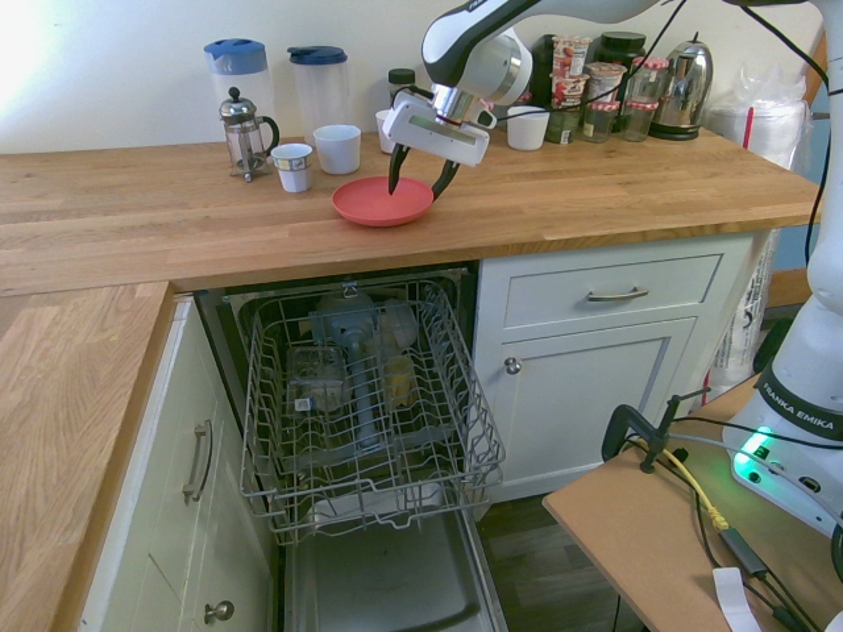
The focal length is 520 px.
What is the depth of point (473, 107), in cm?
89.5
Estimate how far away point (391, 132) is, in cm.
90.0
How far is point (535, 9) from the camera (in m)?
0.650
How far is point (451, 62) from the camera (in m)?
0.734
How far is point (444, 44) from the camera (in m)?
0.730
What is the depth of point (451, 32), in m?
0.722
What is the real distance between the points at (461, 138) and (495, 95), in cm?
15.5
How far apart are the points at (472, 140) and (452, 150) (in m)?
0.042
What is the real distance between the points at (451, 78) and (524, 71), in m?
0.122
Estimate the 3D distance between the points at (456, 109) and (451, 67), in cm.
14.8
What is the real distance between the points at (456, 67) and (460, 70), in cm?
0.9
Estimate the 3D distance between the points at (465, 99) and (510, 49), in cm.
12.5
